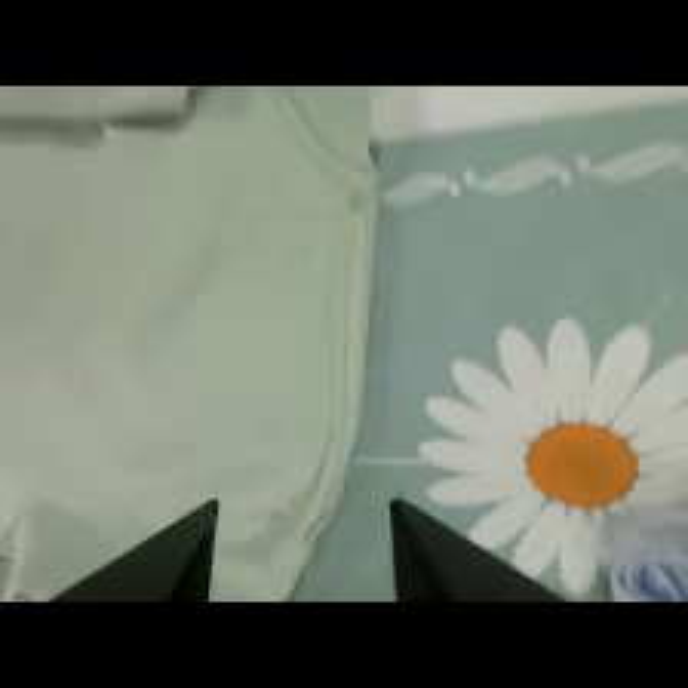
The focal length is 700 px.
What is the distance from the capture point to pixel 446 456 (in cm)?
28.6

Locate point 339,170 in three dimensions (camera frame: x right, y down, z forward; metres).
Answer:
(0.015, -0.079, 0.260)

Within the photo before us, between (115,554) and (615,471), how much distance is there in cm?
25.9

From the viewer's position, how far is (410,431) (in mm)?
289

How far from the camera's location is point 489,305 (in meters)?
0.26

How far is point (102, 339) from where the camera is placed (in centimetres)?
33.0

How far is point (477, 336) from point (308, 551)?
132mm

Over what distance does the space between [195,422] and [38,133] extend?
0.14 m

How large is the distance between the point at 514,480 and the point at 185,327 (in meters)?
0.15

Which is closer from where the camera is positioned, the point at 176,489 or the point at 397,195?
the point at 397,195

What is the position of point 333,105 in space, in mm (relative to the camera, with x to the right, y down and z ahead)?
(12, -100, 253)

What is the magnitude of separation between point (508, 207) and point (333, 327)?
0.265ft

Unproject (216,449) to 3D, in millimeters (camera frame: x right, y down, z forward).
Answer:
(-38, 31, 329)

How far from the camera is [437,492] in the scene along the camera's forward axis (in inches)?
11.56

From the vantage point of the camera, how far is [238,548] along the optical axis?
34.4 centimetres

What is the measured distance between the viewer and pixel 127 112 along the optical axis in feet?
0.93

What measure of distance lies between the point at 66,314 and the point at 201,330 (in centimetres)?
7.3

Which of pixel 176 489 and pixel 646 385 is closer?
pixel 646 385

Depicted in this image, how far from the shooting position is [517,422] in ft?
0.89

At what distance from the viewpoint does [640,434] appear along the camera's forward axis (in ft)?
0.83
